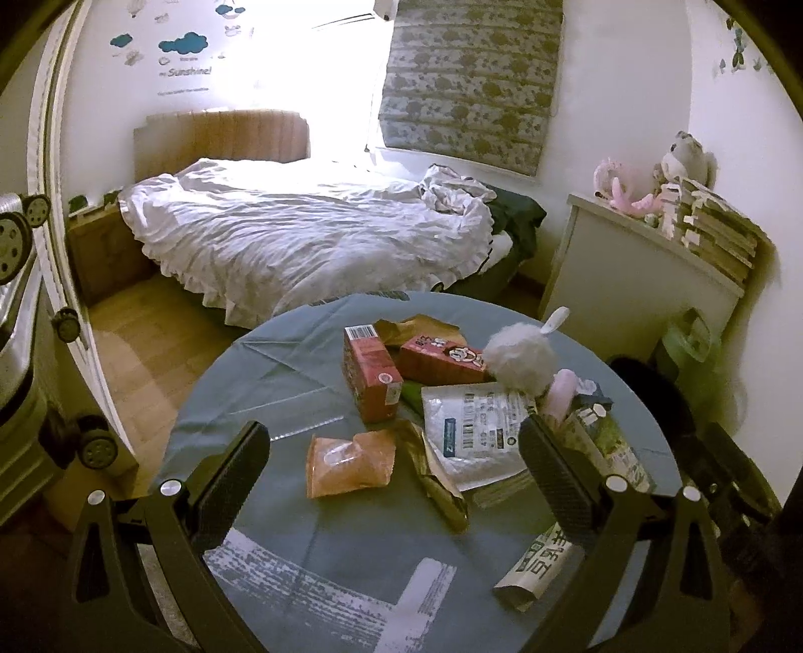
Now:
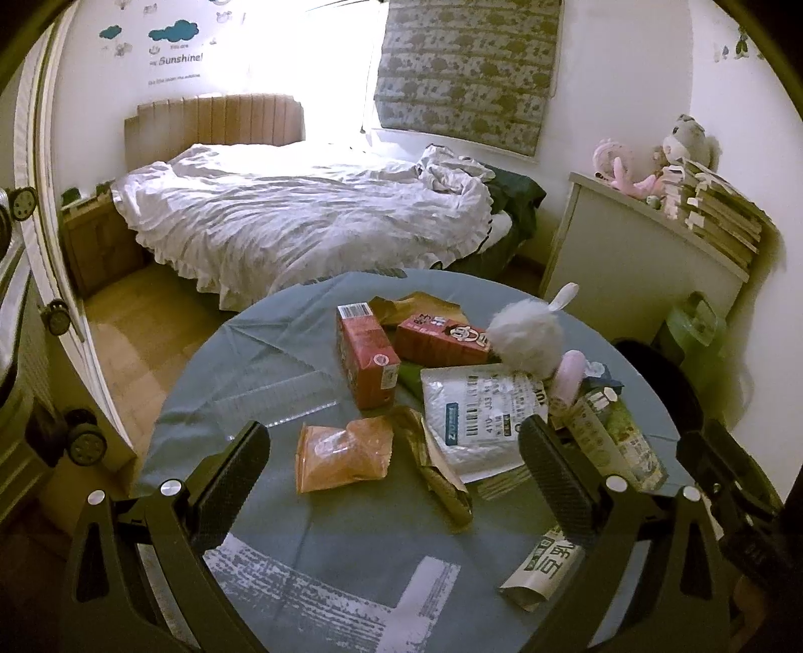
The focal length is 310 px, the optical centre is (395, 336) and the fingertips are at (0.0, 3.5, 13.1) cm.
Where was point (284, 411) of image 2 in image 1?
[295, 423]
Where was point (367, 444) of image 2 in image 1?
[372, 454]
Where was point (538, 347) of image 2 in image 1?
[531, 367]
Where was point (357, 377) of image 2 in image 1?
[363, 394]
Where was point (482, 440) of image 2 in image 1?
[477, 452]
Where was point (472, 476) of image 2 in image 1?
[468, 485]
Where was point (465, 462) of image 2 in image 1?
[462, 472]
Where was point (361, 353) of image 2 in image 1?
[367, 372]
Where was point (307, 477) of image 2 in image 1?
[317, 484]
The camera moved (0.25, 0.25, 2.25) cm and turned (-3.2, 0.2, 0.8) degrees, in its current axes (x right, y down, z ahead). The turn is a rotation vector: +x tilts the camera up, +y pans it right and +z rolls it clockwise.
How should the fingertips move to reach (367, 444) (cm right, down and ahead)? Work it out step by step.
Same point in image 1: (372, 454)
Lens distortion: small
Corrected for the turn = (372, 454) rotated by (3.2, -0.2, -0.8) degrees = (373, 435)
Shift in y = 435 − 444 = -9 px, too small to triangulate
Depth ≈ 20.4 cm
Right of the camera ≈ -1.9 cm
Down from the camera ≈ 7.4 cm
Offset = (right, down, depth) − fingertips = (-1.9, 7.4, 20.4) − (0.0, 3.5, 13.1) = (-1.9, 3.9, 7.3) cm
Would the fingertips close on that exact spot? no
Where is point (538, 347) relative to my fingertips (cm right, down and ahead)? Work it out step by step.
Same point in image 1: (531, 367)
Lens distortion: small
Corrected for the turn = (531, 367) rotated by (3.2, -0.2, -0.8) degrees = (529, 348)
Shift in x = 529 − 538 = -9 px, too small to triangulate
Depth ≈ 22.8 cm
Right of the camera ≈ 11.4 cm
Down from the camera ≈ 0.9 cm
Offset = (right, down, depth) − fingertips = (11.4, 0.9, 22.8) − (0.0, 3.5, 13.1) = (11.4, -2.6, 9.7) cm
Would the fingertips close on that exact spot? no
